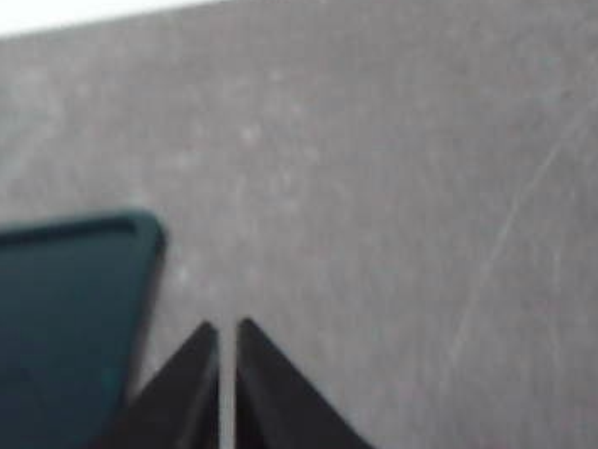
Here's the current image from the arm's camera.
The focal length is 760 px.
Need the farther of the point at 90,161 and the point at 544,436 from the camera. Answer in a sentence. The point at 90,161 is the farther one.
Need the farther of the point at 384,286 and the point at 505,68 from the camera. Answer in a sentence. The point at 505,68 is the farther one.
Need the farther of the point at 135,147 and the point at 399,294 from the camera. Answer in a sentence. The point at 135,147 is the farther one.
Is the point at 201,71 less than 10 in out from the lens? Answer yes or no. no
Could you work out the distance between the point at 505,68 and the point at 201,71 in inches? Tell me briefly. Close to 8.6 in.
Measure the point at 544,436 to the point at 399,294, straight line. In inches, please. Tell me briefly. Estimated: 3.4 in.
